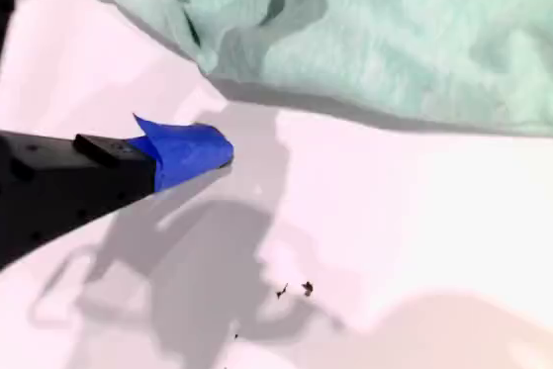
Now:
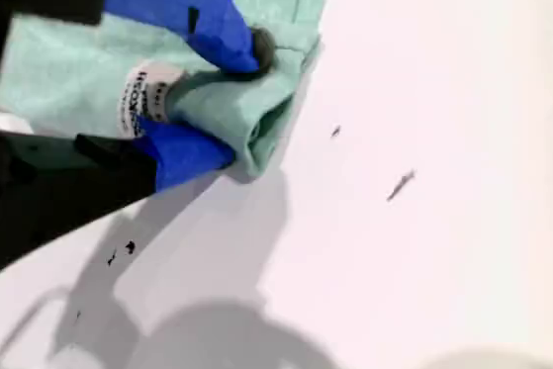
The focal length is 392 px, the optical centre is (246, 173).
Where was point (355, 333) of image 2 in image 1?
out of view
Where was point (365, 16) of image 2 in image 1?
out of view
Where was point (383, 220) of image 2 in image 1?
out of view
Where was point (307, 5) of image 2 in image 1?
out of view
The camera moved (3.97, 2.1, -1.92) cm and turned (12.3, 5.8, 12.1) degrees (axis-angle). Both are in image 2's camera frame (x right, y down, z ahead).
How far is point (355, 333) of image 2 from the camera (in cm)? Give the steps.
Same point in image 1: out of view, so can't triangulate
Estimated depth ≈ 6.5 cm
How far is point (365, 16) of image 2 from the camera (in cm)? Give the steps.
Same point in image 1: out of view, so can't triangulate
Estimated depth ≈ 7.8 cm
